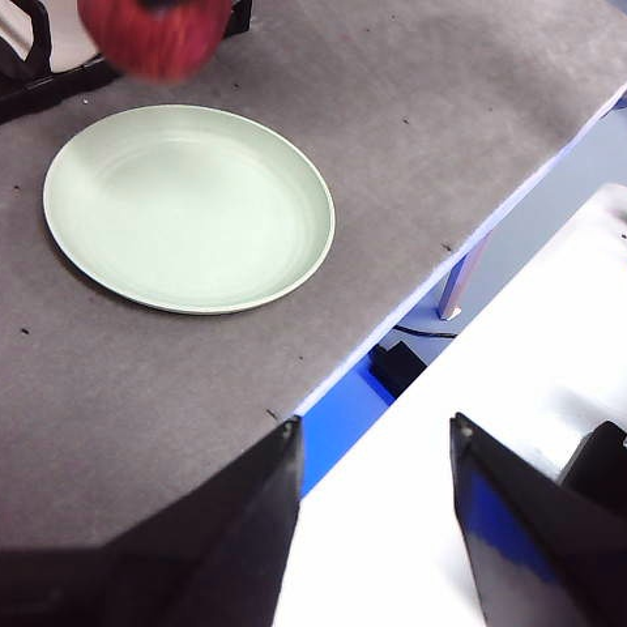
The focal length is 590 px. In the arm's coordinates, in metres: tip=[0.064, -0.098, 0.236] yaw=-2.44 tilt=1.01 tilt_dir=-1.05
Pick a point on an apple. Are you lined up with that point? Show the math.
Apple: at (157, 34)
Where the gripper would land, going straight down: (260, 618)
Offset right in the picture ≈ -0.102 m
Offset up in the picture ≈ 0.263 m
Picture right, in the arm's axes = (cos(yaw), sin(yaw)) = (cos(-2.44), sin(-2.44)) = (-0.764, -0.645)
Picture up, in the arm's axes = (-sin(yaw), cos(yaw)) = (0.645, -0.764)
Move = offset right × picture right + offset up × picture up = -0.102 × (-0.764, -0.645) + 0.263 × (0.645, -0.764) = (0.248, -0.135) m
Goal = tip + move = (0.064, -0.098) + (0.248, -0.135) = (0.312, -0.233) m
Distance to move = √(0.248² + (-0.135)²) = 0.282 m
Lined up (within 0.02 m)? 0.282 ≥ 0.02, so no
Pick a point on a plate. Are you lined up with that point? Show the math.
Plate: at (187, 205)
Where the gripper would land, going straight down: (260, 618)
Offset right in the picture ≈ -0.086 m
Offset up in the picture ≈ 0.272 m
Picture right, in the arm's axes = (cos(yaw), sin(yaw)) = (cos(-2.44), sin(-2.44)) = (-0.764, -0.645)
Picture up, in the arm's axes = (-sin(yaw), cos(yaw)) = (0.645, -0.764)
Move = offset right × picture right + offset up × picture up = -0.086 × (-0.764, -0.645) + 0.272 × (0.645, -0.764) = (0.241, -0.152) m
Goal = tip + move = (0.064, -0.098) + (0.241, -0.152) = (0.305, -0.250) m
Distance to move = √(0.241² + (-0.152)²) = 0.285 m
Lined up (within 0.02 m)? 0.285 ≥ 0.02, so no
